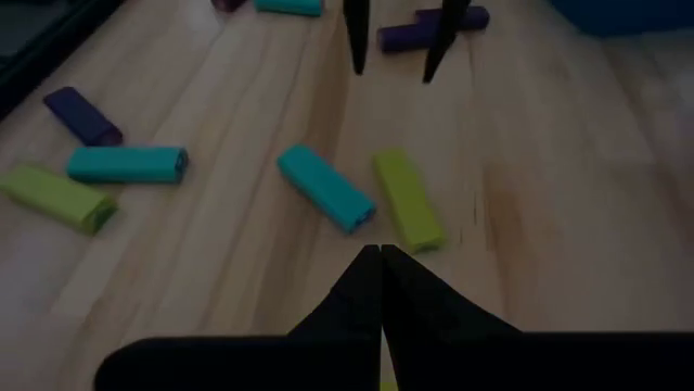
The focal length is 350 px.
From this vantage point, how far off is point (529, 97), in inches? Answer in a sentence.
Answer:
From where the picture was taken, point (529, 97) is about 12.2 inches away.
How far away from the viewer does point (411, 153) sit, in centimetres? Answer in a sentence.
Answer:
Point (411, 153) has a depth from the camera of 26.8 centimetres.
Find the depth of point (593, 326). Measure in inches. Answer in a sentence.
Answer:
Along the camera's viewing axis, point (593, 326) is 7.6 inches out.
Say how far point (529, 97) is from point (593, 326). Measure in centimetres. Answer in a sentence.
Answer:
Point (593, 326) lies at a distance from point (529, 97) of about 20.0 centimetres.
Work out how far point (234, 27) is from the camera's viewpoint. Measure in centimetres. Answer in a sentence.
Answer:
The depth of point (234, 27) is 37.0 centimetres.
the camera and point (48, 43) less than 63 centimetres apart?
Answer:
yep
